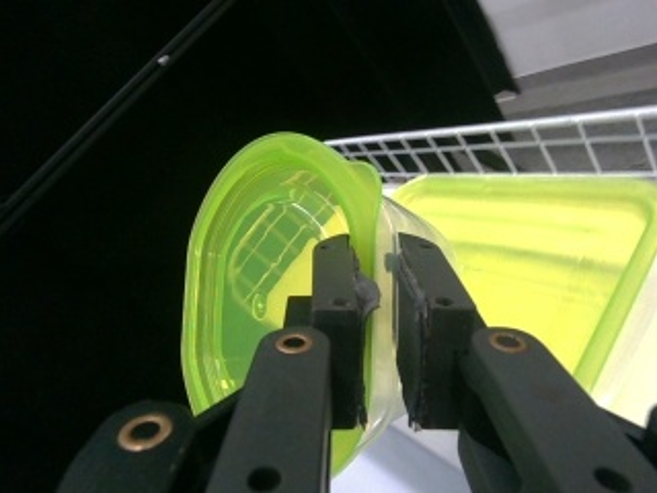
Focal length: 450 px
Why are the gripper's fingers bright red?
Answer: They aren't red; they're black.
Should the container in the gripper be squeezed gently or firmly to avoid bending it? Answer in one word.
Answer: Gently
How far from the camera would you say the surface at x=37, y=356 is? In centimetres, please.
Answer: 106.5 centimetres.
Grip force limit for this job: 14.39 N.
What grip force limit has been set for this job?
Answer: The grip force limit is set to 14.39 N.
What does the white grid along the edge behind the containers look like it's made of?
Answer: It looks like coated metal wire.
